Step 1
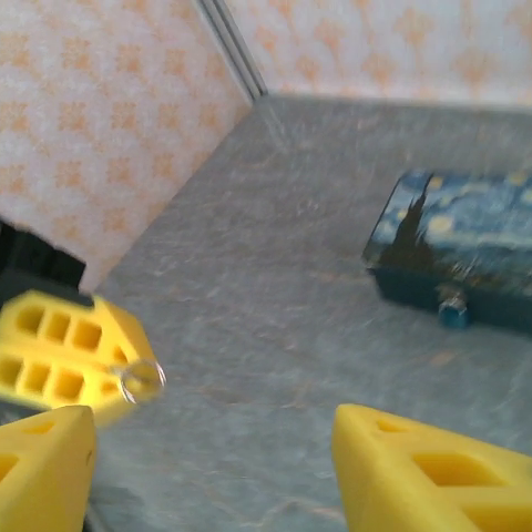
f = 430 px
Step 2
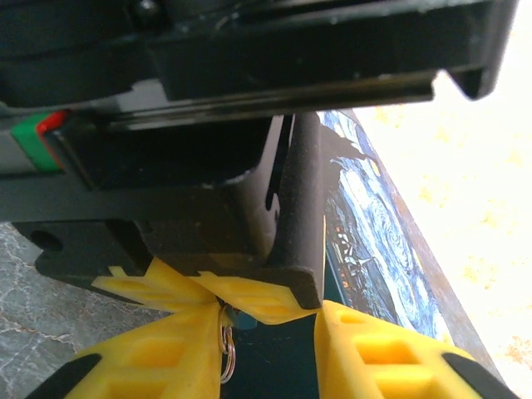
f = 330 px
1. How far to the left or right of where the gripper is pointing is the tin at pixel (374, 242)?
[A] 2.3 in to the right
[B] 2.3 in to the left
A
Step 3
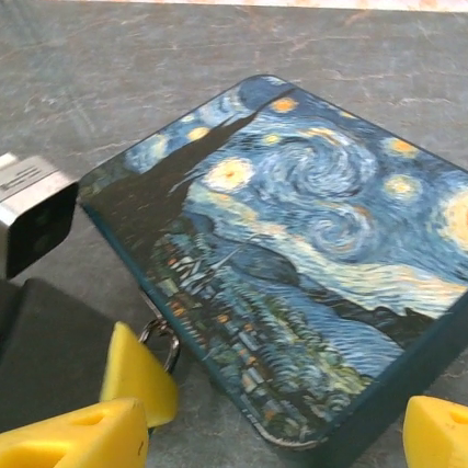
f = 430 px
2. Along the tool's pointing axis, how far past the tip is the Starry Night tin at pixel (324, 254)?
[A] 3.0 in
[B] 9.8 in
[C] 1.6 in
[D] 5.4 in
A
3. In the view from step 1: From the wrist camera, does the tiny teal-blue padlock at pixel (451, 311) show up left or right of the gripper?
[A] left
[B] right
B
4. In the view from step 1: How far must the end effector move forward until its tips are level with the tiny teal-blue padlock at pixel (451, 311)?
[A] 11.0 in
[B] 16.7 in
A
